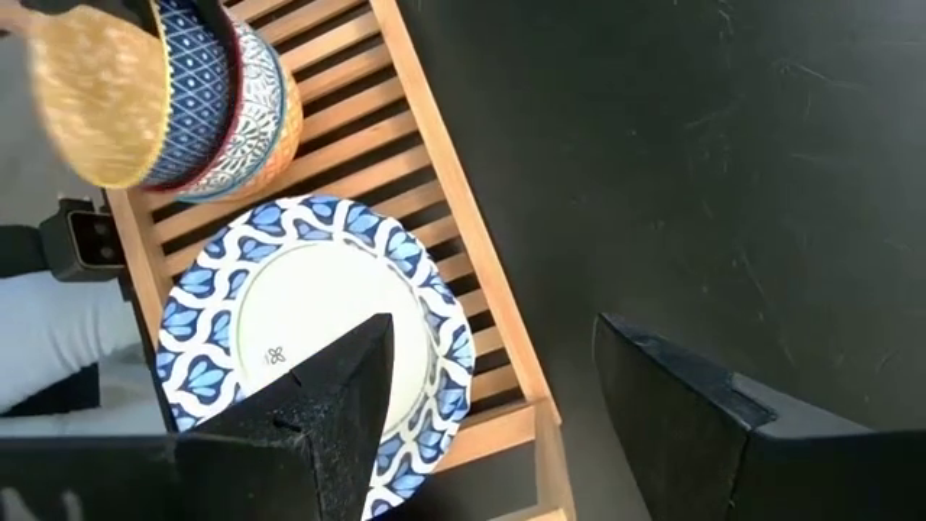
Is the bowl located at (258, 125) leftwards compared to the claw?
yes
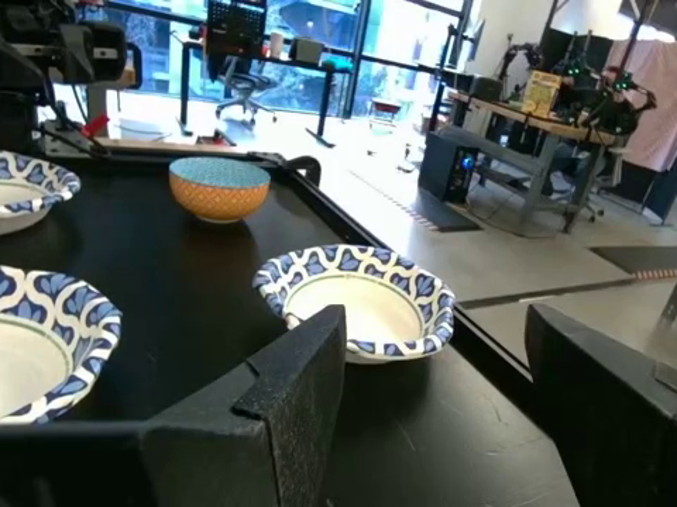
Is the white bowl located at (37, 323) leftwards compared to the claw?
yes
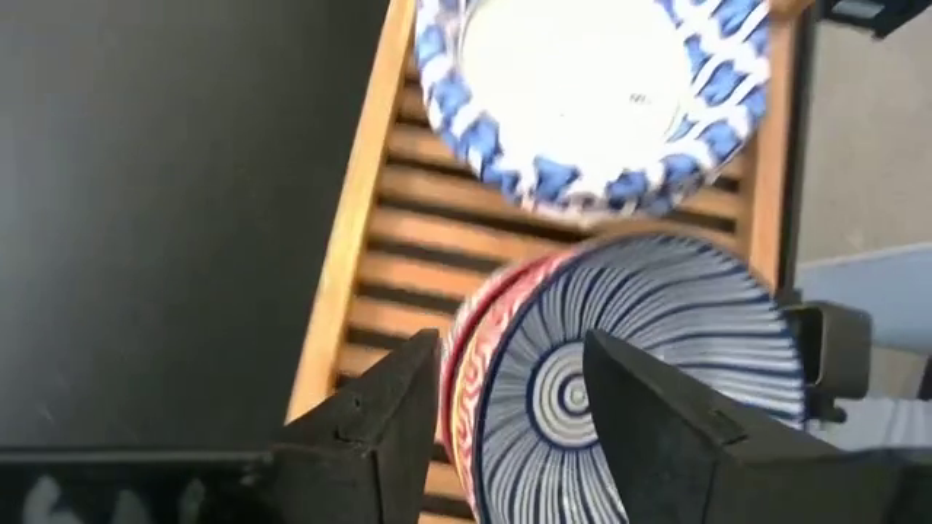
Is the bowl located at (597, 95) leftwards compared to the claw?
no
